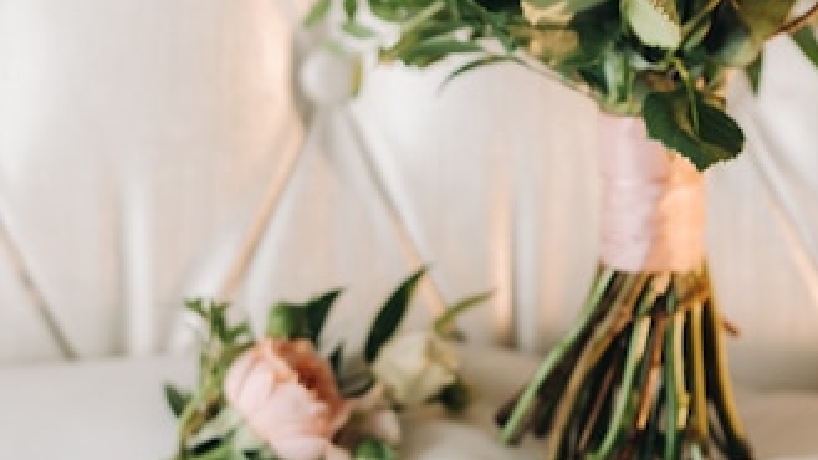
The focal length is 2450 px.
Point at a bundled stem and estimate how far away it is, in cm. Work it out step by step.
Pixel: (635, 381)
Endpoints: (505, 441), (722, 334)
Apparent size = sqrt((722 - 505)^2 + (441 - 334)^2) = 242 px
True size: about 11.3 cm
Depth = focal length * true size / apparent size = 2450 * 11.3 / 242 = 114.4 cm
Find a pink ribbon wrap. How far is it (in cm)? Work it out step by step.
Pixel: (650, 202)
Endpoints: (620, 118), (672, 272)
Apparent size = sqrt((672 - 620)^2 + (272 - 118)^2) = 163 px
True size: about 7.5 cm
Depth = focal length * true size / apparent size = 2450 * 7.5 / 163 = 112.7 cm
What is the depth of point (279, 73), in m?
1.28
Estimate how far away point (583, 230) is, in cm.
128.8
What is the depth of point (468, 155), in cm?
127.9
